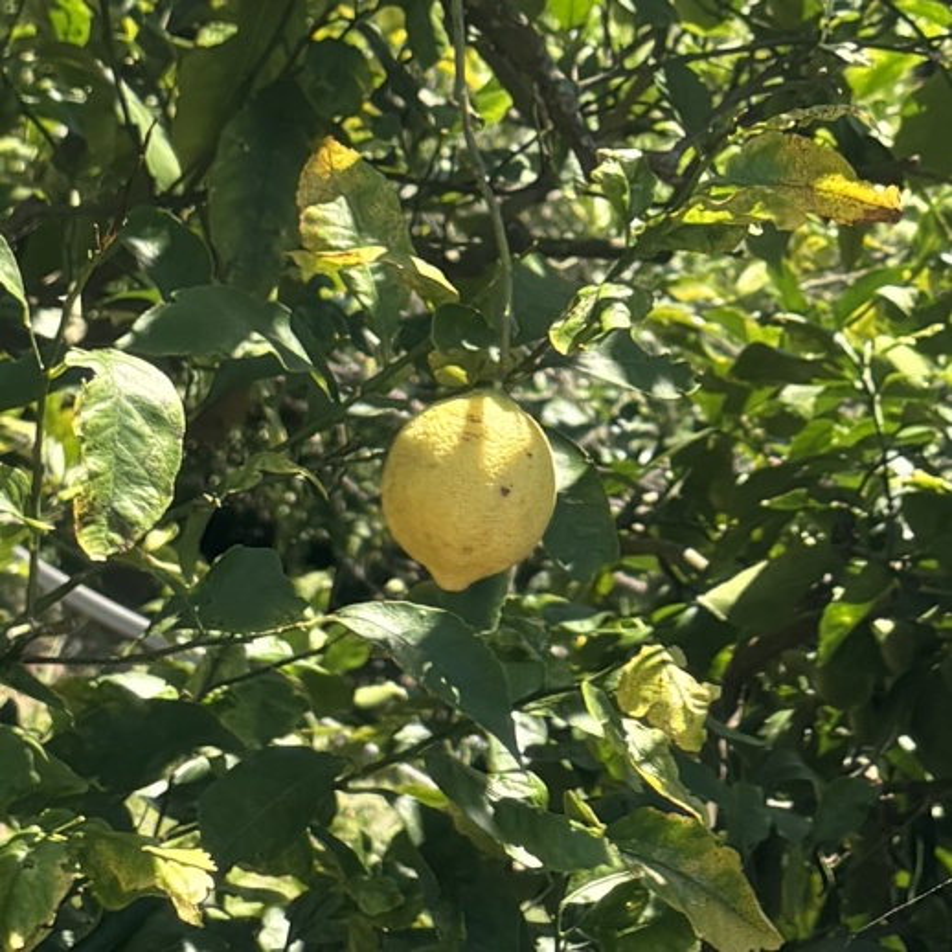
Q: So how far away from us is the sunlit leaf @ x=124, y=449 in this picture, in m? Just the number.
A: 0.96
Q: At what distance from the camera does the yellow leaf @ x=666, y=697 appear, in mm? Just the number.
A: 1094
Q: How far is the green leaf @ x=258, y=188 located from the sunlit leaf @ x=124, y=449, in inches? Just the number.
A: 15
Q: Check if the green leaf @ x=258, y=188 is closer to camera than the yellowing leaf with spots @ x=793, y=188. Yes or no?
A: no
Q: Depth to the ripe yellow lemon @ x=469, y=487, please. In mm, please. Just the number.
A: 1072
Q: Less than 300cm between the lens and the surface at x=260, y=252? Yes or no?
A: yes
